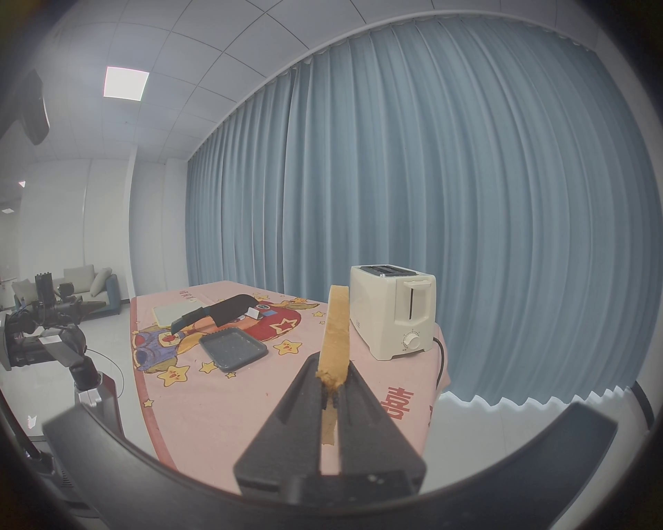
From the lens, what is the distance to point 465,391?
0.810 m

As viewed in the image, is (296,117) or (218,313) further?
(296,117)

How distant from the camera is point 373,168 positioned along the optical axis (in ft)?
3.281

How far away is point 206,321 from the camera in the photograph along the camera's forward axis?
1.534 feet

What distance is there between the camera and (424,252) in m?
0.883

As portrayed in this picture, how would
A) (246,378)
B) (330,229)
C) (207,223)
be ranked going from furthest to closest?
(207,223)
(330,229)
(246,378)

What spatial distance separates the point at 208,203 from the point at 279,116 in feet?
5.412

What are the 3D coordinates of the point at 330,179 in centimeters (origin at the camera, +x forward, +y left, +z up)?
(112.2, 0.7, 56.4)

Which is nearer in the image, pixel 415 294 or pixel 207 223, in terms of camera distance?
pixel 415 294

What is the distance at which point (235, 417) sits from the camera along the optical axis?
0.177m

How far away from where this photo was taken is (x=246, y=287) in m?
0.894

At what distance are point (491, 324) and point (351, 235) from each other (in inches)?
38.10

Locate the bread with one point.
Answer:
(335, 338)

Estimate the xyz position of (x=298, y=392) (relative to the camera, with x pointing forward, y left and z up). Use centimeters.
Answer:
(6.3, 1.4, -5.3)

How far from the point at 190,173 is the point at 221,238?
2140 mm

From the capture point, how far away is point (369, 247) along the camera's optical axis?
1051 millimetres

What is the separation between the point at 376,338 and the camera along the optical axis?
32.5 cm

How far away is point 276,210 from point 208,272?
183.6cm
